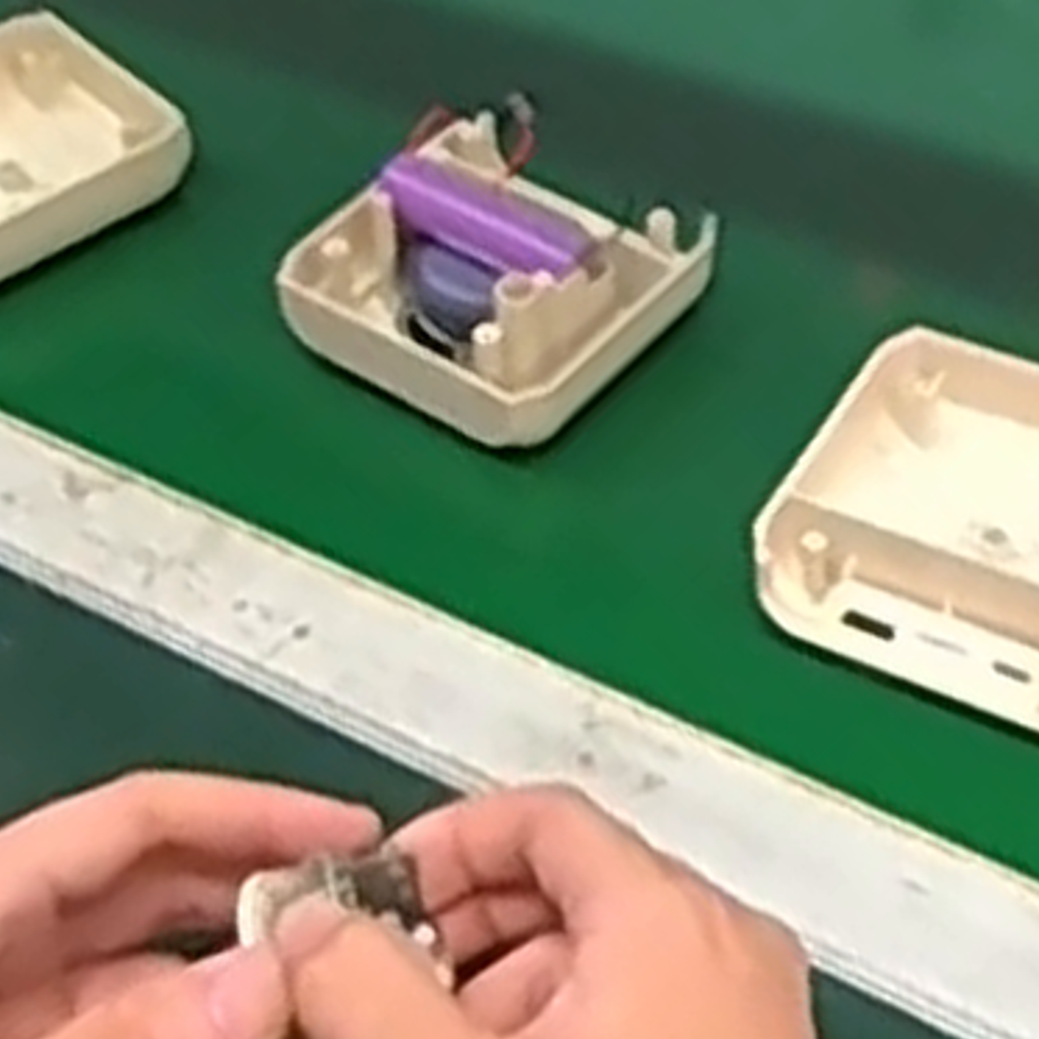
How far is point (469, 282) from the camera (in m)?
0.583
